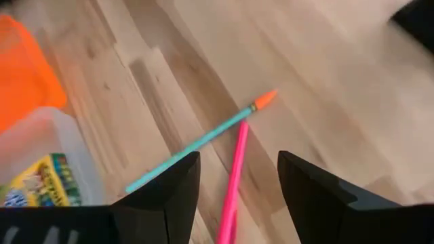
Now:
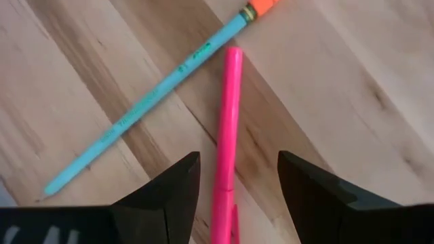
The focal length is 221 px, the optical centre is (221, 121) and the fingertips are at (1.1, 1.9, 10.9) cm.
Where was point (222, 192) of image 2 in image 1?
[228, 202]
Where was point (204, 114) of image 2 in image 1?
[225, 157]
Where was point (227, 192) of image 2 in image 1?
[232, 201]
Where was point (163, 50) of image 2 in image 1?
[207, 119]
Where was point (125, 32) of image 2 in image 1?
[187, 107]
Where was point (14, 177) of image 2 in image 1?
[107, 180]
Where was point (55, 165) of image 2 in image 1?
[134, 175]
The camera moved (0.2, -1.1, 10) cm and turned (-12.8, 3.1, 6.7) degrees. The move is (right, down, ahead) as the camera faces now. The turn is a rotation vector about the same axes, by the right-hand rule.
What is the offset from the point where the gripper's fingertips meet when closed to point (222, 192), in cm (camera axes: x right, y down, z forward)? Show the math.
In image 1: (228, 202)
Lens distortion: small
Without the rotation = (228, 202) rotated by (12.8, -3.1, -6.7) degrees = (222, 149)
Shift in y = 149 - 192 = -43 px
Pixels from centre = 149 - 121 = 28 px
Depth = (focal length · move down - pixels from centre · move ahead) / shift = (221 · (-1.1) - 28 · 10) / (-43) = (-243.1 - 280) / (-43) = -523.1 / (-43) = 12.2 cm
Right of the camera = (x - centre x) · depth / focal length = (222 - 221) · 12.2 / 221 = 0.1 cm
Down from the camera = (y - centre y) · depth / focal length = (192 - 121) · 12.2 / 221 = 3.9 cm
Offset = (right, down, depth) - fingertips = (0.1, 3.9, 12.2) - (1.1, 1.9, 10.9) = (-1.0, 2.0, 1.3) cm
Between the fingers? no
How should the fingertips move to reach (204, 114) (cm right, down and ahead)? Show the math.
In image 1: (225, 157)
Lens distortion: small
Without the rotation = (225, 157) rotated by (12.8, -3.1, -6.7) degrees = (214, 107)
Shift in x = 214 - 204 = 10 px
Pixels from centre = 214 - 221 = -7 px
Depth = (focal length · move right - pixels from centre · move ahead) / shift = (221 · 0.2 - (-7) · 10) / 10 = (44.2 - (-70)) / 10 = 114.2 / 10 = 11.4 cm
Right of the camera = (x - centre x) · depth / focal length = (204 - 221) · 11.4 / 221 = -0.9 cm
Down from the camera = (y - centre y) · depth / focal length = (114 - 121) · 11.4 / 221 = -0.4 cm
Offset = (right, down, depth) - fingertips = (-0.9, -0.4, 11.4) - (1.1, 1.9, 10.9) = (-2.0, -2.3, 0.5) cm
Between the fingers? no
